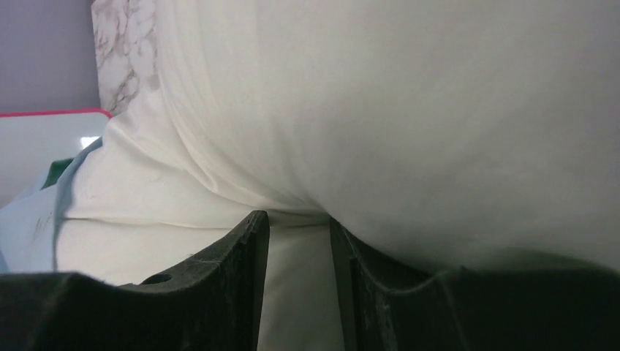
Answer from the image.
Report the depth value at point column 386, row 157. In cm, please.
9.4 centimeters

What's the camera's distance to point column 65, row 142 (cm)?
48.7 centimeters

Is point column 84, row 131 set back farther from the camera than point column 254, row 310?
Yes

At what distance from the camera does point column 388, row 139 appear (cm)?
9.1 centimeters

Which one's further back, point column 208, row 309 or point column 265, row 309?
Point column 265, row 309

